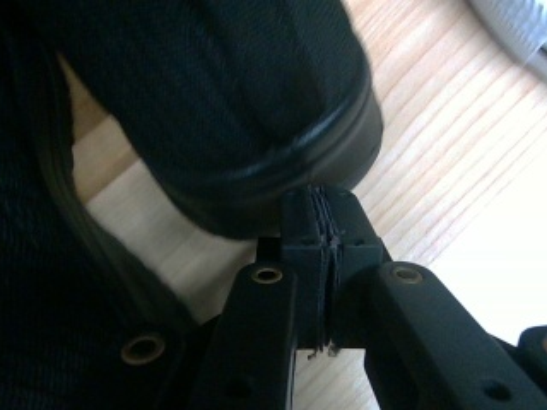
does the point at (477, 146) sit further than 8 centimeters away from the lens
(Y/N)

Y

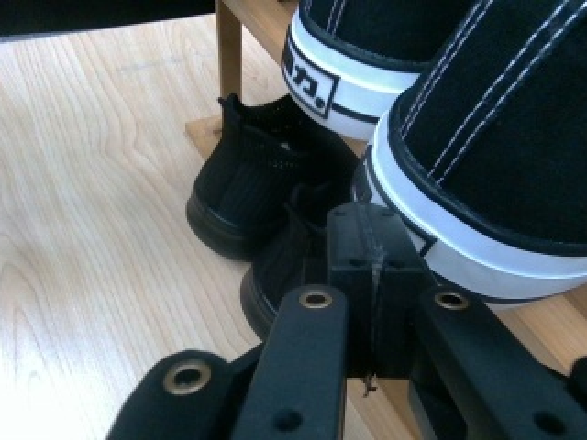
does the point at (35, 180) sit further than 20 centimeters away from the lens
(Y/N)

Y

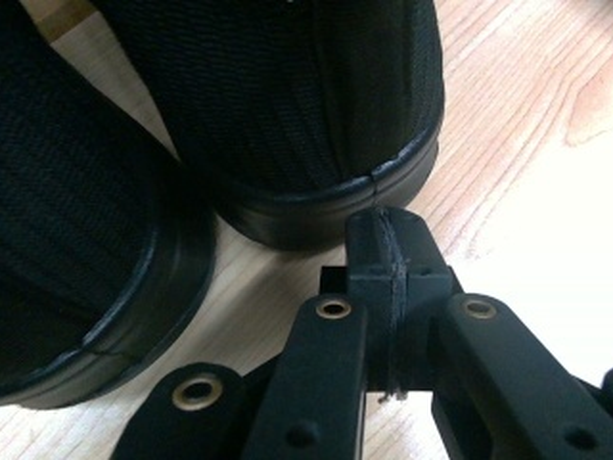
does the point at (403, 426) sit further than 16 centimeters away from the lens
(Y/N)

N

